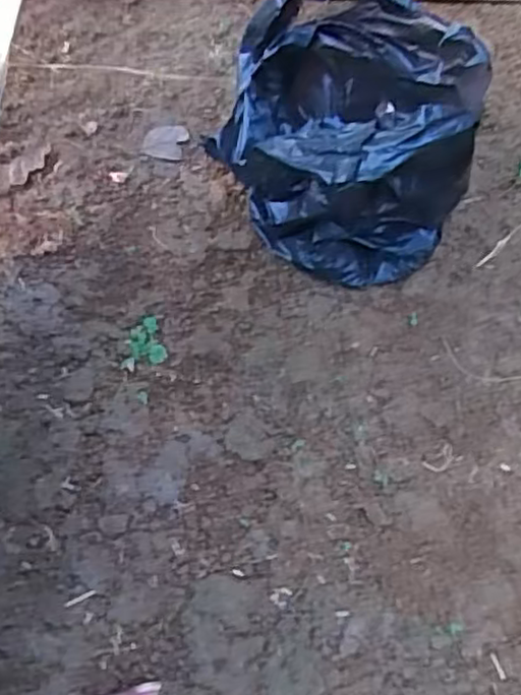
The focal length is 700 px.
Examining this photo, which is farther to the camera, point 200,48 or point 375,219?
point 200,48

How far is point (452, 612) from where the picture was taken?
0.42 m

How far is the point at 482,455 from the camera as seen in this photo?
0.46 meters

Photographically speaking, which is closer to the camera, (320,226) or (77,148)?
(320,226)

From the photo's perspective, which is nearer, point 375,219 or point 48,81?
point 375,219

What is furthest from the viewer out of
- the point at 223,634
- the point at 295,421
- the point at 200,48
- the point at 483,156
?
the point at 200,48

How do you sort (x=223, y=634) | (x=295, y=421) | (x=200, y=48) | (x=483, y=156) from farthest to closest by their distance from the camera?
1. (x=200, y=48)
2. (x=483, y=156)
3. (x=295, y=421)
4. (x=223, y=634)

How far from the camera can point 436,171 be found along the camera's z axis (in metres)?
0.44

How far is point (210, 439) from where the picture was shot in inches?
18.27

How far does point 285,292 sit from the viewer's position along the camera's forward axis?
51.5 centimetres

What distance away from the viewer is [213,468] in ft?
1.50

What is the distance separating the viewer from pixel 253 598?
0.42 m

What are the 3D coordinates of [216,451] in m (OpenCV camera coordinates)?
(-0.029, 0.066, 0.461)

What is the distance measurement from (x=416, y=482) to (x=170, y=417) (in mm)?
164

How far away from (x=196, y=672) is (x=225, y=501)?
0.10m

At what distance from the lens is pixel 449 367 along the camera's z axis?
0.48 m

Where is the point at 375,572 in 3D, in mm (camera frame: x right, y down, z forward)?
(69, 133, 432)

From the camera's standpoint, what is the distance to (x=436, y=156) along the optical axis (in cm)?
42.2

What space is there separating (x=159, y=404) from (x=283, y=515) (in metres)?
0.11

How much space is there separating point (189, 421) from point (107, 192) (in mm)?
206

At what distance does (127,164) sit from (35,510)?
27.9cm

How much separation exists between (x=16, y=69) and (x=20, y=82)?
13mm

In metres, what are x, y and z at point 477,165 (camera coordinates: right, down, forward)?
(0.173, -0.146, 0.549)
